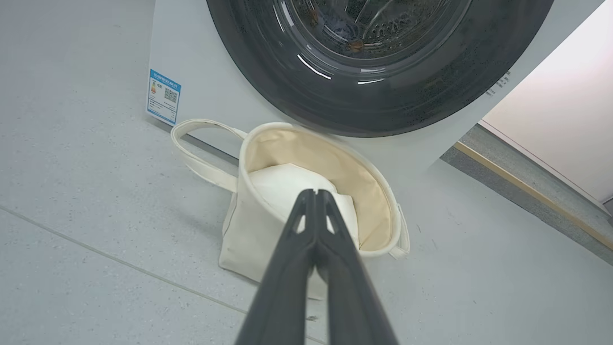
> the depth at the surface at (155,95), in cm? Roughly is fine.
62 centimeters.
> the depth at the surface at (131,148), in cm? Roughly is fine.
62 centimeters.
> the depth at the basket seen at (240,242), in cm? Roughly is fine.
46 centimeters.
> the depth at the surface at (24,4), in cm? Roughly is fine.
78 centimeters.
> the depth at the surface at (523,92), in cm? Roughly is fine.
127 centimeters.
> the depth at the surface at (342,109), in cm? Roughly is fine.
49 centimeters.
